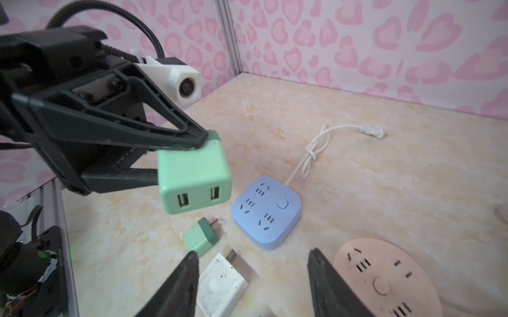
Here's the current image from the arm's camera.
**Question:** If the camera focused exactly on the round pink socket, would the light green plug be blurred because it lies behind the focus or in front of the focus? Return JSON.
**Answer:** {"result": "in front of the focus"}

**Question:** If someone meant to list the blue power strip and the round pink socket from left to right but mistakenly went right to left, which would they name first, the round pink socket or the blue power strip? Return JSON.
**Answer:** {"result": "the round pink socket"}

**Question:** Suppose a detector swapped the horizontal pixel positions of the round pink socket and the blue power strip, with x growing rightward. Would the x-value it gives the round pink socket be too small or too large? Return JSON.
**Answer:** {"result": "too small"}

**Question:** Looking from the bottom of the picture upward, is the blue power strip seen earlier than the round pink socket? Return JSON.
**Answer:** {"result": "no"}

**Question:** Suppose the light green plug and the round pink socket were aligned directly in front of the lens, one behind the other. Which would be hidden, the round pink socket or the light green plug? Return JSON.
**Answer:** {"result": "the round pink socket"}

